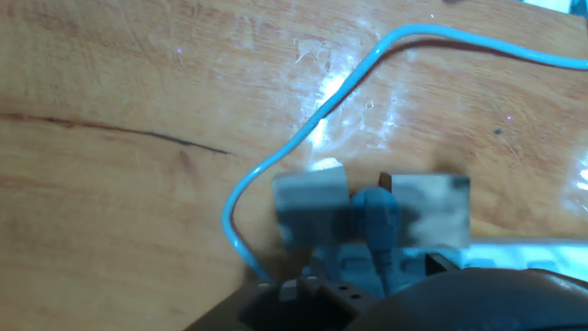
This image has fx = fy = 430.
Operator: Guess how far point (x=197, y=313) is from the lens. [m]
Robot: 0.338m.
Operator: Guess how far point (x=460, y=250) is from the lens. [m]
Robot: 0.295m.
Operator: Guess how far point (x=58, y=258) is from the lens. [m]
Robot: 0.343m.
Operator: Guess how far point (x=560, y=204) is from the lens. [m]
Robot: 0.324m.
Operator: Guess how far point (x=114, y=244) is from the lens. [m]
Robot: 0.340m.
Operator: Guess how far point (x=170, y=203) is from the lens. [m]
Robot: 0.337m.
